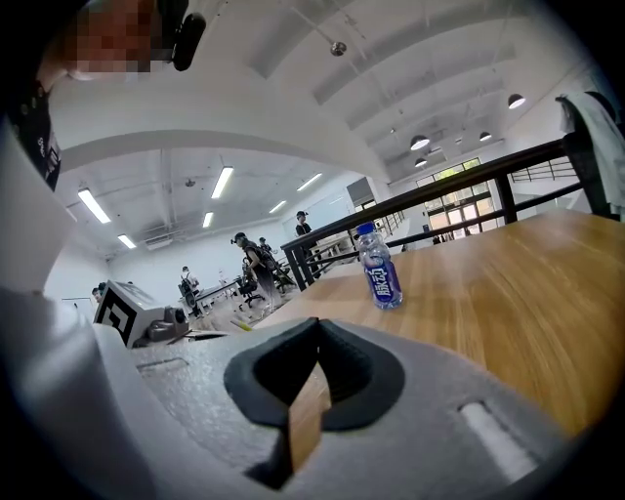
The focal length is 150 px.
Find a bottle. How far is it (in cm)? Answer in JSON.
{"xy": [378, 267], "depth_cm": 29.8}
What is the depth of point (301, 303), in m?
0.58
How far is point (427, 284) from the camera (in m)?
0.33
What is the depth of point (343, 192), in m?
5.33
